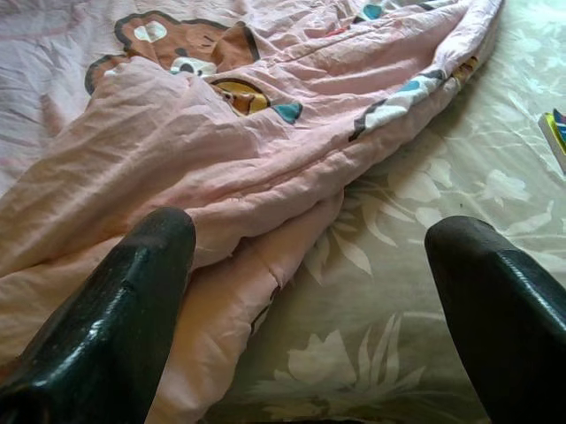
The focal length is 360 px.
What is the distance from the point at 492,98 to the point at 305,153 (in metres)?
0.28

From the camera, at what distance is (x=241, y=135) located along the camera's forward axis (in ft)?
0.75

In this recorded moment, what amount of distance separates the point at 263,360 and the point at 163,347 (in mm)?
179

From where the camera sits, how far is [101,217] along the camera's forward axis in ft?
0.61

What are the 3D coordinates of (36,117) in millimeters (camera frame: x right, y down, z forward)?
(-209, -79, 299)

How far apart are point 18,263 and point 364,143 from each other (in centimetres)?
22.1

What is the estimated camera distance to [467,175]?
321mm

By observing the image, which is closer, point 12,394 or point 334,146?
point 12,394

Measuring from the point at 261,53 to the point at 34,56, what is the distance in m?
0.22

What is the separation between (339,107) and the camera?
0.30 metres

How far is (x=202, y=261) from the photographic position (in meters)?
0.20

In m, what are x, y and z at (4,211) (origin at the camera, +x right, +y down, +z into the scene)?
(-0.146, 0.000, 0.185)

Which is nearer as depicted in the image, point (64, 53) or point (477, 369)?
point (477, 369)

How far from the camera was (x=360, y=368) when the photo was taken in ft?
0.81

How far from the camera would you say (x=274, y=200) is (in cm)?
21.5

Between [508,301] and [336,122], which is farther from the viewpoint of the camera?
[336,122]

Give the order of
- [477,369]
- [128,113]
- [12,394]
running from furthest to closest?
[128,113] → [477,369] → [12,394]

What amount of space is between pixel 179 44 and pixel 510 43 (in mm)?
418

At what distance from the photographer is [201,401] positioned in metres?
0.20

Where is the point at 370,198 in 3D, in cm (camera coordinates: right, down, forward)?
(7.0, -1.0, 29.4)

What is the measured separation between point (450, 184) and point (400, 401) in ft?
0.60

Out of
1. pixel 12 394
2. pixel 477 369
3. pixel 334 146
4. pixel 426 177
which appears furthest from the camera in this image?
pixel 426 177

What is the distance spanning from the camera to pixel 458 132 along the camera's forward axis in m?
0.35
